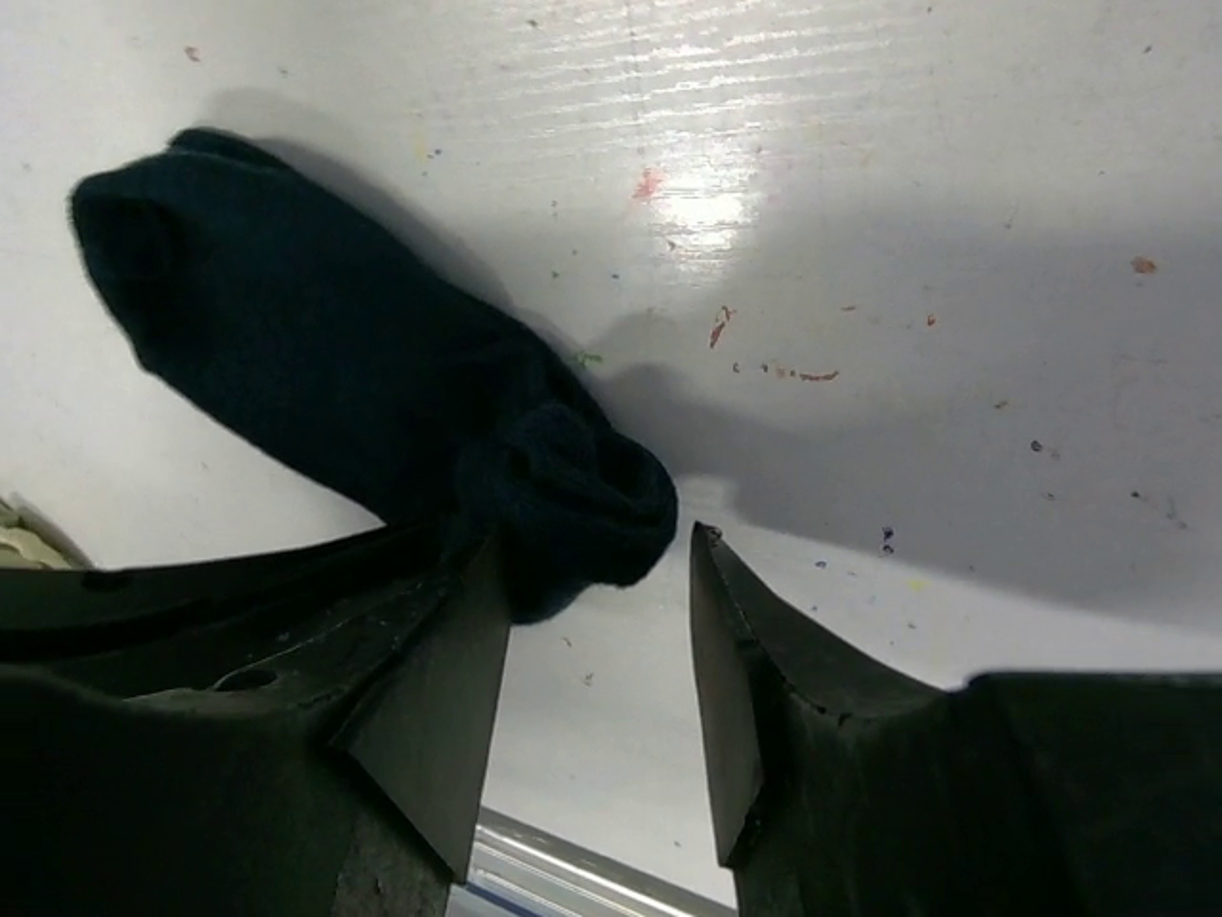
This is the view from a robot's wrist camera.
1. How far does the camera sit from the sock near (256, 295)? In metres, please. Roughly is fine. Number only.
0.17
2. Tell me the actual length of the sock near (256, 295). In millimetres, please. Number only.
137
